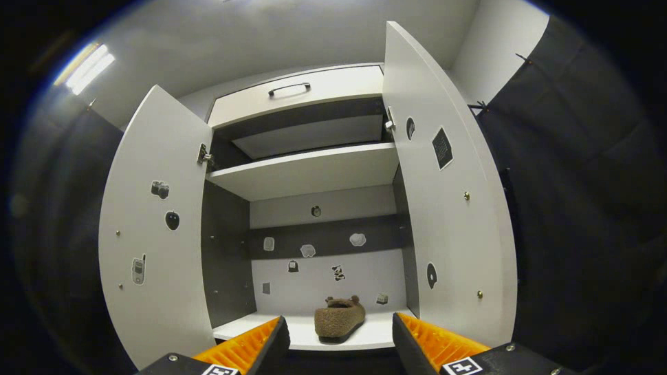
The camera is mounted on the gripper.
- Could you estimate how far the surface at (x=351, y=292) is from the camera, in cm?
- 60.2 cm
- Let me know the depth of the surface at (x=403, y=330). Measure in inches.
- 4.3 in
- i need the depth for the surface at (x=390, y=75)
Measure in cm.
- 37.5 cm
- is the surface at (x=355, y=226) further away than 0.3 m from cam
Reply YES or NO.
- YES
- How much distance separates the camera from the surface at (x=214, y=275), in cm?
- 45.8 cm
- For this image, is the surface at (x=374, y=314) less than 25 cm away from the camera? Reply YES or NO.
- NO
